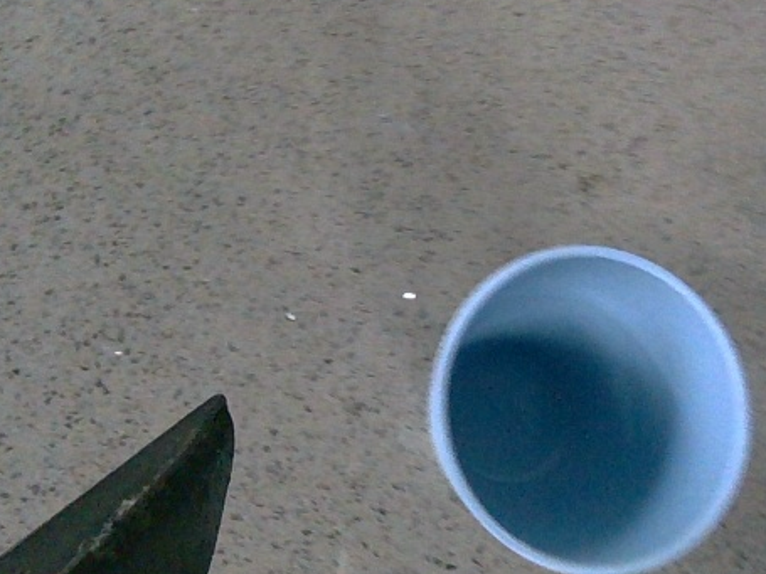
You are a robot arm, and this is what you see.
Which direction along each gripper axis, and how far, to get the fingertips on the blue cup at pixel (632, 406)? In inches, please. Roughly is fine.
right by 2; down by 3; forward by 3
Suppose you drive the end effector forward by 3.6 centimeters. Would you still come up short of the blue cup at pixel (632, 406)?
yes
